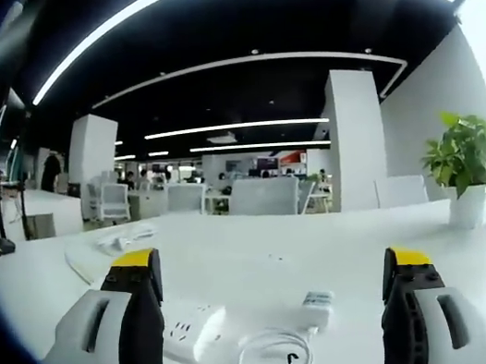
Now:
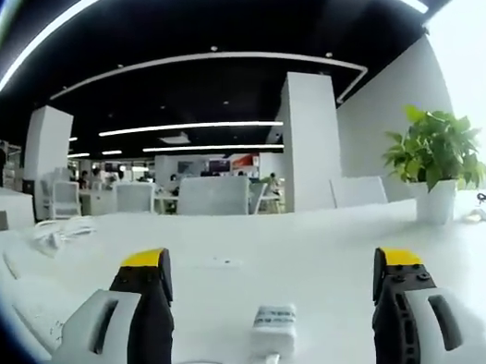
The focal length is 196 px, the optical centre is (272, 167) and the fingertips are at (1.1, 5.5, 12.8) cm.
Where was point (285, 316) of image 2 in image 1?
[325, 298]
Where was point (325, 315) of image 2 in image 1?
[356, 301]
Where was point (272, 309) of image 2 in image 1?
[316, 293]
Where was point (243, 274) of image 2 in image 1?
[291, 269]
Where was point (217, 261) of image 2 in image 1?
[269, 258]
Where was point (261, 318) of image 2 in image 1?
[309, 299]
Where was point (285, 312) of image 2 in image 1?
[325, 296]
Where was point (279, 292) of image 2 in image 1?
[322, 283]
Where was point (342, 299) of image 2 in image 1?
[371, 291]
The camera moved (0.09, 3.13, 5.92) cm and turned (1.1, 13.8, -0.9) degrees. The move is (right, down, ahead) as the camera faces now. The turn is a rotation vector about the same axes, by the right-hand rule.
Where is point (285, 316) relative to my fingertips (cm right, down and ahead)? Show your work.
In image 1: (325, 298)
Lens distortion: too large to triangulate
Depth by eye ~ 13.7 cm
Right of the camera ~ 1.2 cm
Down from the camera ~ 13.2 cm
Offset = (right, down, depth) - fingertips = (1.2, 13.2, 13.7) - (1.1, 5.5, 12.8) = (0.1, 7.7, 0.9) cm
Between the fingers? no
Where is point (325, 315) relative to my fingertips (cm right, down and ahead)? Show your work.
In image 1: (356, 301)
Lens distortion: too large to triangulate
Depth by eye ~ 16.7 cm
Right of the camera ~ 5.9 cm
Down from the camera ~ 16.6 cm
Offset = (right, down, depth) - fingertips = (5.9, 16.6, 16.7) - (1.1, 5.5, 12.8) = (4.8, 11.1, 3.9) cm
Between the fingers? no
